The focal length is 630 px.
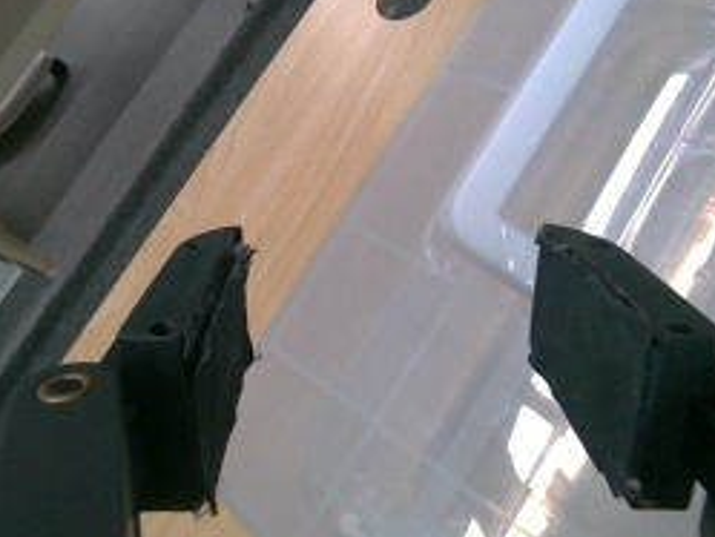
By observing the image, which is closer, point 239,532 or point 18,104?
point 239,532

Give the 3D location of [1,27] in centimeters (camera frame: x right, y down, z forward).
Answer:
(-71.7, -48.5, 119.2)

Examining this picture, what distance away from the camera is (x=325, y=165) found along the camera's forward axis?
1.485ft

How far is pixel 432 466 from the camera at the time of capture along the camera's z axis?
0.965 ft

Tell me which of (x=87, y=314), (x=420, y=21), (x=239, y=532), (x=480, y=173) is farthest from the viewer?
(x=87, y=314)

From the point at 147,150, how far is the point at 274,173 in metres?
1.14

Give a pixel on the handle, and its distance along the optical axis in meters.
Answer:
(567, 58), 0.163 meters

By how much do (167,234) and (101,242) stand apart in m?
1.04

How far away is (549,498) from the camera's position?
0.29 m

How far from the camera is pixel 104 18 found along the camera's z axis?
1798mm

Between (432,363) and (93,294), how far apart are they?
4.116 feet

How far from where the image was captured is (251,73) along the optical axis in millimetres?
1445

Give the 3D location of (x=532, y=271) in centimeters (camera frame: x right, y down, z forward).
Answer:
(4.3, 0.1, 15.5)

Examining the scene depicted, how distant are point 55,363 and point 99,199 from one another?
408 mm

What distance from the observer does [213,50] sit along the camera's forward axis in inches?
60.25

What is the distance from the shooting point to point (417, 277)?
301 mm

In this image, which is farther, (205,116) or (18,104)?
(18,104)

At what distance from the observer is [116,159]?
152.9 cm
